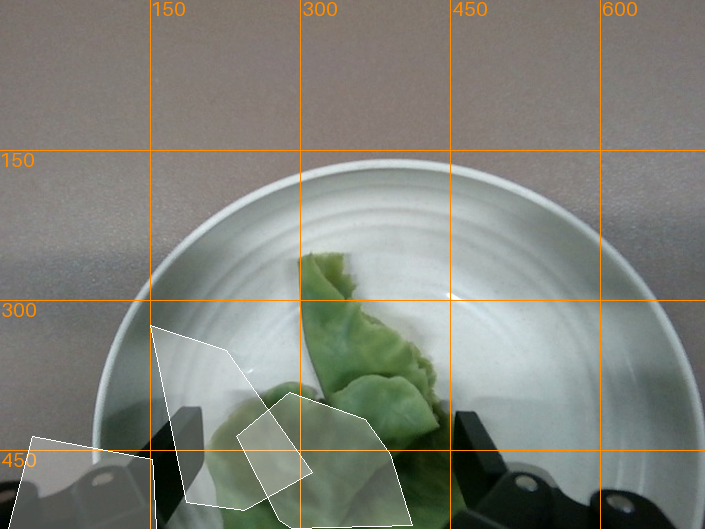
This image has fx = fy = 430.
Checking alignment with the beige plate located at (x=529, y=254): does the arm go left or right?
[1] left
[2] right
[2] right
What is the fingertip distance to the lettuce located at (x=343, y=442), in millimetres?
22 millimeters
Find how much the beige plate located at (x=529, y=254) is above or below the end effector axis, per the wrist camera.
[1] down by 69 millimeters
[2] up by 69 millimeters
[2] up by 69 millimeters
